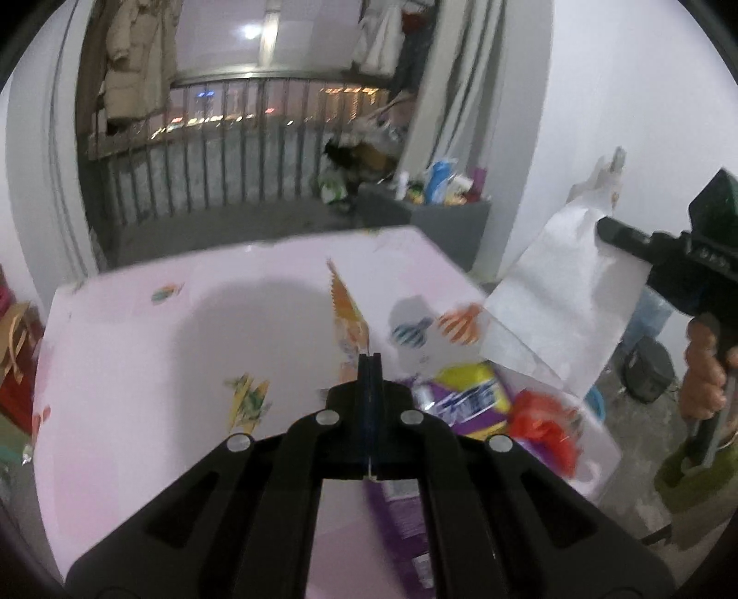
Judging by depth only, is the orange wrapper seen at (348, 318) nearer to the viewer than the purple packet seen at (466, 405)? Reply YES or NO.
YES.
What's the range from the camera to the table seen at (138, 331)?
25.9 centimetres.
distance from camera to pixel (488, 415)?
23.5 centimetres.
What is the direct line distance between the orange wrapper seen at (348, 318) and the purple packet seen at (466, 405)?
17.0 centimetres.
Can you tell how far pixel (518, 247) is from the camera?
137.8 centimetres.
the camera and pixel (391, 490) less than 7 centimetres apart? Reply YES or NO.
NO.
